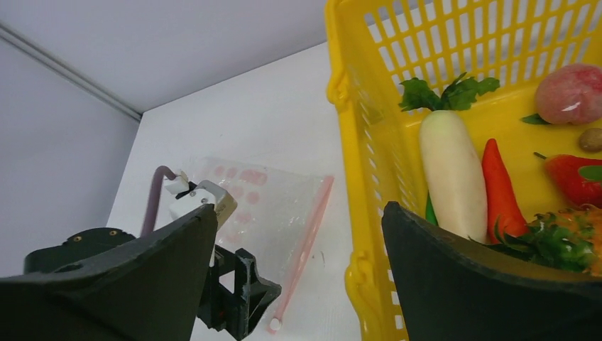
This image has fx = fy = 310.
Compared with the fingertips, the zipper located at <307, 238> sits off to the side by 0.010 m to the right.
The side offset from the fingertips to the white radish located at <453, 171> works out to 0.186 m to the right.
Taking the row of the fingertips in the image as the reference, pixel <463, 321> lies below it.
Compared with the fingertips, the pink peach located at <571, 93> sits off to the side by 0.307 m to the right.
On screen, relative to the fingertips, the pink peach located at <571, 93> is higher.
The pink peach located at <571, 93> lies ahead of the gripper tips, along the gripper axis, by 0.207 m.
